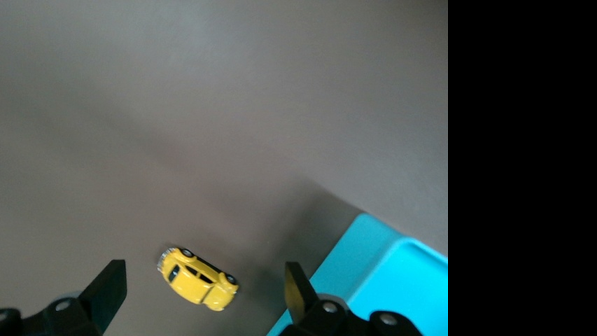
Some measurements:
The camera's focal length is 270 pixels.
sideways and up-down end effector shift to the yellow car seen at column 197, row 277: left 2.3 cm / down 9.6 cm
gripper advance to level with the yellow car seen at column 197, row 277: 16.5 cm
